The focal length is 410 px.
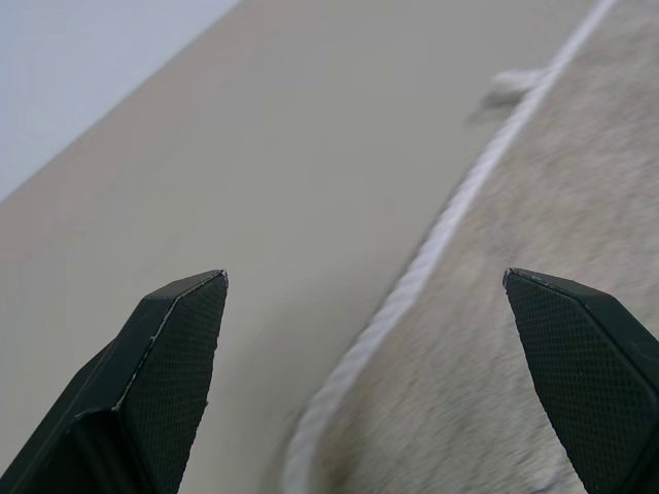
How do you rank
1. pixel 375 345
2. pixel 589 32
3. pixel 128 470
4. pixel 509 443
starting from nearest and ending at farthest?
pixel 128 470 < pixel 509 443 < pixel 375 345 < pixel 589 32

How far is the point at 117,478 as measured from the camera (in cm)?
5.9

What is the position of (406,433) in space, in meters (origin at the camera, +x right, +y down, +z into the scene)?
(0.028, 0.069, 0.149)

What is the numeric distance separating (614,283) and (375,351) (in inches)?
3.74

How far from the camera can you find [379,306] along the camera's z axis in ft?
0.615

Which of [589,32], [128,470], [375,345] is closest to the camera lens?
[128,470]

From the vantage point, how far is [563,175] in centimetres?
19.0

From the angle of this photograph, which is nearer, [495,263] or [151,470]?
[151,470]

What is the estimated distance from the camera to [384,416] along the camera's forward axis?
0.513 ft

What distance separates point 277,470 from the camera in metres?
0.158

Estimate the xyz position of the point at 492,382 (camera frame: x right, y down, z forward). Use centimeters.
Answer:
(5.9, 4.8, 14.5)

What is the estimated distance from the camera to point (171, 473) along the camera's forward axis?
69mm

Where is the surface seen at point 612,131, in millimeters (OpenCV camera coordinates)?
(137, -57, 195)

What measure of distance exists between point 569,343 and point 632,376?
1.7cm

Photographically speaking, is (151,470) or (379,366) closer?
(151,470)

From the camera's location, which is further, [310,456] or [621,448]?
[310,456]

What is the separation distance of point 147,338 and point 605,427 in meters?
0.077

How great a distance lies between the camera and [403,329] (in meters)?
0.175

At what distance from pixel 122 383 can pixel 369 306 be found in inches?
5.49

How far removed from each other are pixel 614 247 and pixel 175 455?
16.7 centimetres

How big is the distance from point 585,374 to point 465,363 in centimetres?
8.6

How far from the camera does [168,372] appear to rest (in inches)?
2.71

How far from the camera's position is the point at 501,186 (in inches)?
7.94
